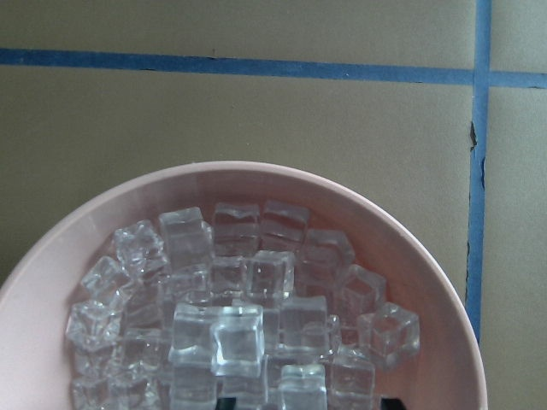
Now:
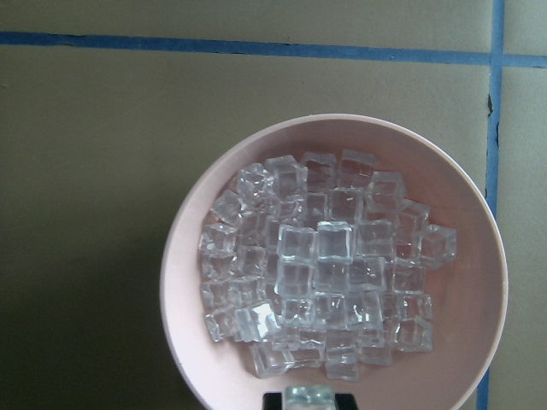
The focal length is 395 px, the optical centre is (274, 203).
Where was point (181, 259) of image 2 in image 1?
[24, 359]
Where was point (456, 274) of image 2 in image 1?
[420, 375]
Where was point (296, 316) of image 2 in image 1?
out of view
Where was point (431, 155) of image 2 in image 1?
[373, 219]
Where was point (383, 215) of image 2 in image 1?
[321, 290]
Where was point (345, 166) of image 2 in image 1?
[270, 223]
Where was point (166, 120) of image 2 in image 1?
[54, 153]
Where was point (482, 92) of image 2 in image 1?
[463, 119]
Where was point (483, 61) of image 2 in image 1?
[464, 79]
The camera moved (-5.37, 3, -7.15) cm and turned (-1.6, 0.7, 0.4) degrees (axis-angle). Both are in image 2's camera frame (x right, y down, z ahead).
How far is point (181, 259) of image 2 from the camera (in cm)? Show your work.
In image 1: (24, 359)
Lens distortion: small
Without the rotation = (24, 359) rotated by (1.6, -0.7, -0.4) degrees = (21, 349)
Parallax in x = 21 − 181 = -160 px
Pixels from centre = 21 − 274 = -253 px
Depth = (focal length × move right − pixels from centre × move ahead) / parallax = (395 × (-5.37) − (-253) × (-7.15)) / (-160) = (-2121.15 − 1808.95) / (-160) = -3930.1 / (-160) = 24.6 cm
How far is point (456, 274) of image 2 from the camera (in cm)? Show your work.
In image 1: (420, 375)
Lens distortion: small
Without the rotation = (420, 375) rotated by (1.6, -0.7, -0.4) degrees = (414, 360)
Parallax in y = 360 − 274 = 86 px
Pixels from centre = 360 − 203 = 157 px
Depth = (focal length × move down − pixels from centre × move ahead) / parallax = (395 × 3 − 157 × (-7.15)) / 86 = (1185 − (-1122.55)) / 86 = 2307.55 / 86 = 26.8 cm
